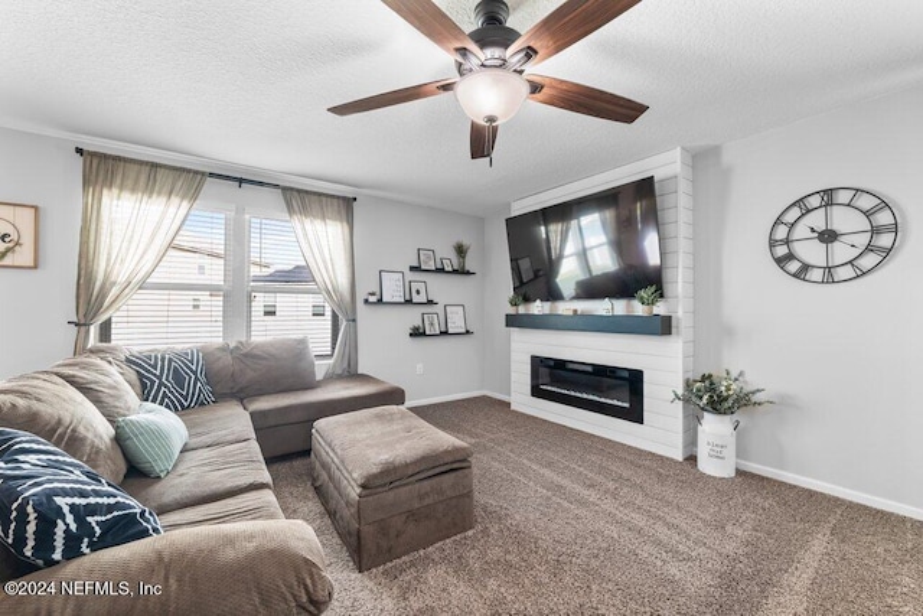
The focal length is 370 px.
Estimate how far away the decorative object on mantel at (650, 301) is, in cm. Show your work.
Edge pixels: (648, 285), (648, 315)
True span ≈ 24.7 cm
Apparent span = 315 - 285 = 30 px
Depth = focal length · true span / apparent span = 370 · 24.7 / 30 = 304.6 cm
